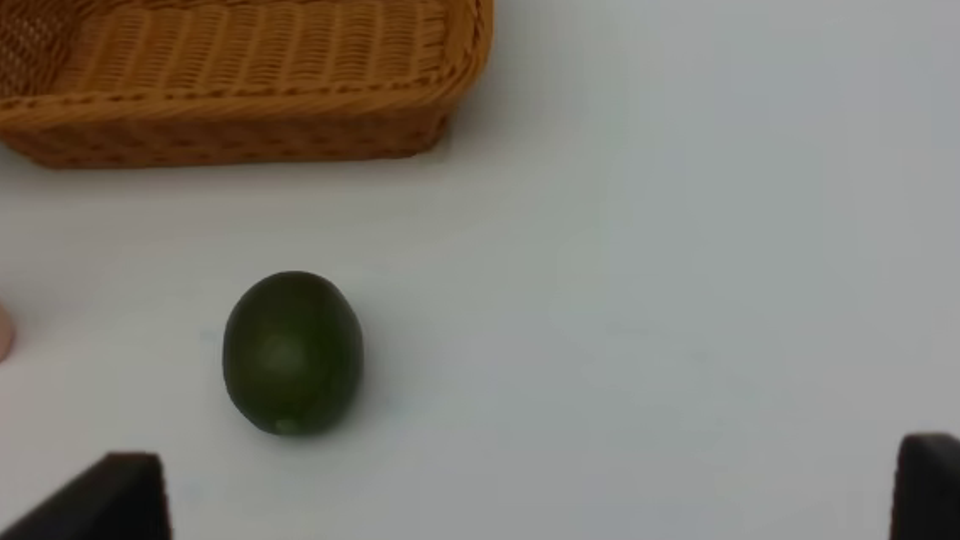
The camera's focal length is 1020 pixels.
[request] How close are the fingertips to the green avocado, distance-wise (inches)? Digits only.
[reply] 11.9
